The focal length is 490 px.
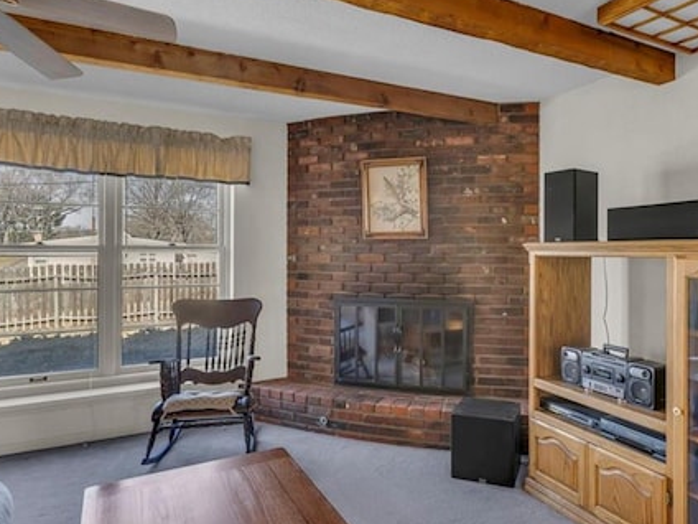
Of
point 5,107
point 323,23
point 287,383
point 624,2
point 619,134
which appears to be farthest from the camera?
point 287,383

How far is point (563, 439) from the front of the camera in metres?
2.54

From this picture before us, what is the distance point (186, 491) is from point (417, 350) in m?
2.04

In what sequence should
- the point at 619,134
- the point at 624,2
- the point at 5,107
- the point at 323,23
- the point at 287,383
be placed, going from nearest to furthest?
1. the point at 624,2
2. the point at 323,23
3. the point at 619,134
4. the point at 5,107
5. the point at 287,383

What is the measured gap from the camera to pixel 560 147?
3.21 meters

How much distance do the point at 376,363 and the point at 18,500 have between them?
2.25 metres

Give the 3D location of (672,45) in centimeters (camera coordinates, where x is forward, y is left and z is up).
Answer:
(225, -159, 106)

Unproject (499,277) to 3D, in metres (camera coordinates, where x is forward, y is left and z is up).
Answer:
(3.47, -1.09, -0.11)

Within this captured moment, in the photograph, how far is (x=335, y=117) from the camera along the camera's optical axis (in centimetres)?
396

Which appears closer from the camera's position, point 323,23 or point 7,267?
point 323,23

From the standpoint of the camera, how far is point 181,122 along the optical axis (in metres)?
3.90

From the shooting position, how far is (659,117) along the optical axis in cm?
255

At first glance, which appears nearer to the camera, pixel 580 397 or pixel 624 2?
pixel 624 2

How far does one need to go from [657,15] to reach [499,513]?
2.47 meters

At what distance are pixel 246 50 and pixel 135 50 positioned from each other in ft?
1.78

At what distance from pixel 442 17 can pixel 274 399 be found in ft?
9.87

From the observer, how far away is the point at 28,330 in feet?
12.0

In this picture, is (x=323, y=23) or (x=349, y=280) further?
(x=349, y=280)

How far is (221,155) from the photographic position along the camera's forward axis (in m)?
3.94

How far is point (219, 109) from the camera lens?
385cm

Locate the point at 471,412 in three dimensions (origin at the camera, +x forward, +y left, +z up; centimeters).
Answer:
(287, -73, -89)

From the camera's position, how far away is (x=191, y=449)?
3485mm

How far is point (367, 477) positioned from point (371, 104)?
2.29 metres
